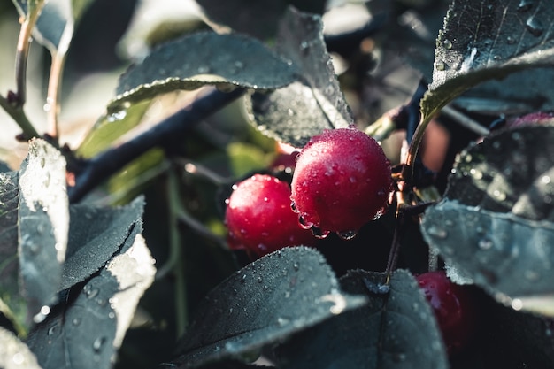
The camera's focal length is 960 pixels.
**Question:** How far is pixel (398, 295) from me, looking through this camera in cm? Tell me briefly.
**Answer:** Looks like 18.6 cm.

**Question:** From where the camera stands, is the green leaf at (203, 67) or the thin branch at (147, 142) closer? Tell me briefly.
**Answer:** The green leaf.

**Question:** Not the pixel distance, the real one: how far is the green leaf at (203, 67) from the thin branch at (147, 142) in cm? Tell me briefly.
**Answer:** Roughly 6.1 cm.

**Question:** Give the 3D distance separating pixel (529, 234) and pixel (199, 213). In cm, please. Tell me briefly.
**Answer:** Roughly 15.8 cm.

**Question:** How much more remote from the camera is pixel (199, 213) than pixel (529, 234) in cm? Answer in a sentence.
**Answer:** Pixel (199, 213) is farther by 14.1 cm.

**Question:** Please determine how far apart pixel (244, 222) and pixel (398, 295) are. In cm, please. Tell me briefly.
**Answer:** approx 4.2 cm

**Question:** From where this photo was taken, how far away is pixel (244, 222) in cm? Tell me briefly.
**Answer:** About 21.1 cm from the camera.

